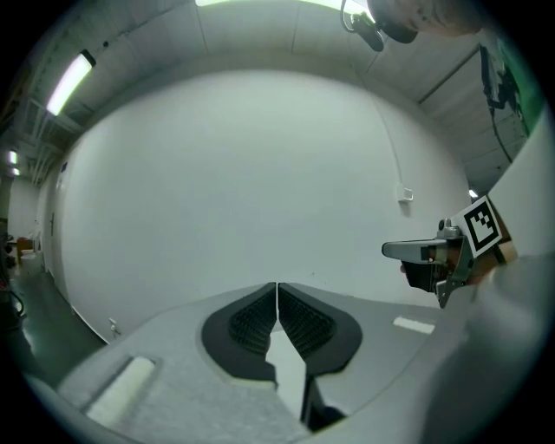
Question: Find the white wall and give the pixel.
Answer: <251, 174>

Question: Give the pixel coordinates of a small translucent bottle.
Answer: not found

